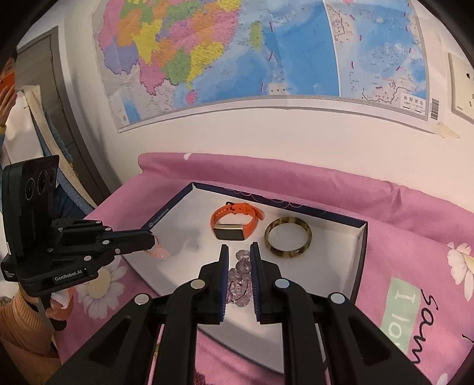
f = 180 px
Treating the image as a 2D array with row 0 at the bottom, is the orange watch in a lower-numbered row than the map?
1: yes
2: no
1
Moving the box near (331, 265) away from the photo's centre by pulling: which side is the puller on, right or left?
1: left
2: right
2
